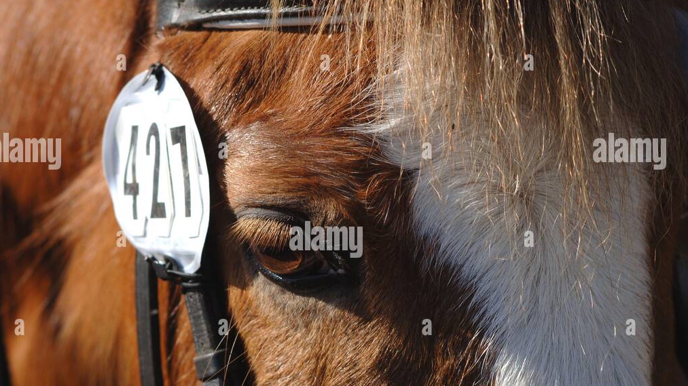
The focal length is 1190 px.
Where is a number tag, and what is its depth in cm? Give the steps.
Position in the image: (157, 169)
Opposite edges: (141, 72), (182, 271)
Apparent size = √((182 − 141)² + (271 − 72)²) = 203 px
True size ≈ 9.4 cm
Depth = focal length × true size ÷ apparent size = 1190 × 9.4 ÷ 203 = 55.1 cm
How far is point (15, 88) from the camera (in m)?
0.67
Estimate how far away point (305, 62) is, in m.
0.51
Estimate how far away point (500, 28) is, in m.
0.49
